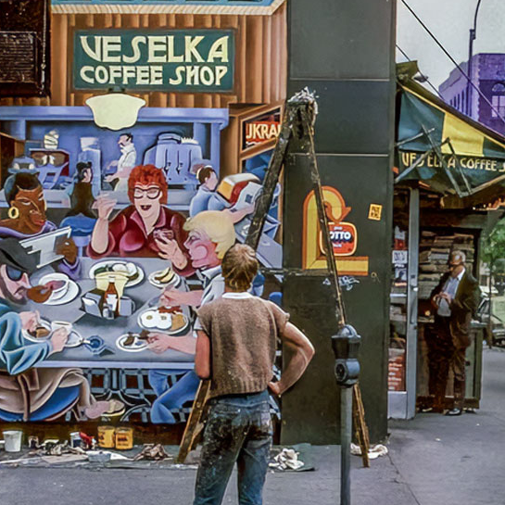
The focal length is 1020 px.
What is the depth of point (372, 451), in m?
10.13
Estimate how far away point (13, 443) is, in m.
10.05
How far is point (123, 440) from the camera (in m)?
10.18
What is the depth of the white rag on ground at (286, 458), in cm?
959.4
